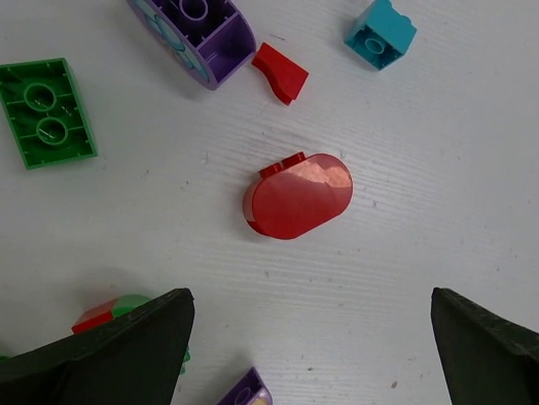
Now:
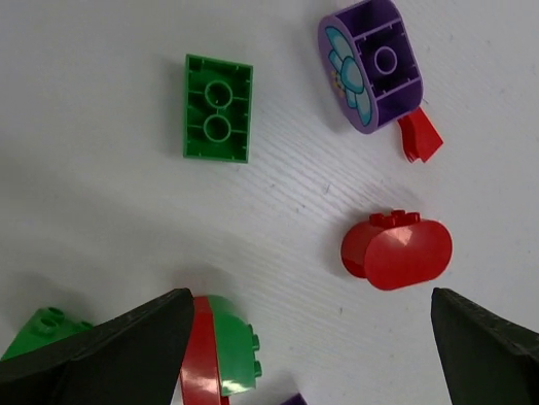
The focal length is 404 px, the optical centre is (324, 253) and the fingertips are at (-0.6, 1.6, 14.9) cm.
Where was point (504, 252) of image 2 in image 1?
[428, 167]
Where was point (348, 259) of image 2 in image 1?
[249, 220]
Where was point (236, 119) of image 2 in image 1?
[68, 116]
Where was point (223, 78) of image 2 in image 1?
[40, 80]
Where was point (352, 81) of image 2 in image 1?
[174, 40]
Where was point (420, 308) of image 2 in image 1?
[353, 249]
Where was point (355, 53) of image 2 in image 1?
[156, 8]
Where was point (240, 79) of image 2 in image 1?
[60, 76]
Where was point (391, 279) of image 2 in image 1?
[293, 227]
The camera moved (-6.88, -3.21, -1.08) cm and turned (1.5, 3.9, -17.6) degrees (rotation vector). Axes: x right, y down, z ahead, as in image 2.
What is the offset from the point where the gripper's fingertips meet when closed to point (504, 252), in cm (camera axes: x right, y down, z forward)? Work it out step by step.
Same point in image 1: (428, 167)
Lens distortion: small
Corrected for the turn = (428, 167) rotated by (-1.5, -3.9, 17.6) degrees = (418, 210)
Disparity in x = 418 - 504 = -86 px
Pixels from centre = 418 - 324 = 94 px
Depth = (focal length · move right - pixels from centre · move ahead) / disparity = (404 · (-6.88) - 94 · (-1.08)) / (-86) = (-2779.52 - (-101.52)) / (-86) = -2678 / (-86) = 31.1 cm
Right of the camera = (x - centre x) · depth / focal length = (504 - 324) · 31.1 / 404 = 13.9 cm
Down from the camera = (y - centre y) · depth / focal length = (252 - 253) · 31.1 / 404 = -0.1 cm
Offset = (right, down, depth) - fingertips = (13.9, -0.1, 31.1) - (-0.6, 1.6, 14.9) = (14.5, -1.7, 16.2) cm
Is that point where the fingertips would close? no
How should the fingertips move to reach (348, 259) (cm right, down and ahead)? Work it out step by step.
Same point in image 1: (249, 220)
Lens distortion: small
Corrected for the turn = (249, 220) rotated by (-1.5, -3.9, 17.6) degrees = (233, 204)
Disparity in x = 233 - 348 = -115 px
Pixels from centre = 233 - 324 = -91 px
Depth = (focal length · move right - pixels from centre · move ahead) / disparity = (404 · (-6.88) - (-91) · (-1.08)) / (-115) = (-2779.52 - 98.28) / (-115) = -2877.8 / (-115) = 25.0 cm
Right of the camera = (x - centre x) · depth / focal length = (348 - 324) · 25.0 / 404 = 1.5 cm
Down from the camera = (y - centre y) · depth / focal length = (259 - 253) · 25.0 / 404 = 0.4 cm
Offset = (right, down, depth) - fingertips = (1.5, 0.4, 25.0) - (-0.6, 1.6, 14.9) = (2.1, -1.2, 10.1) cm
Is that point where the fingertips would close? no
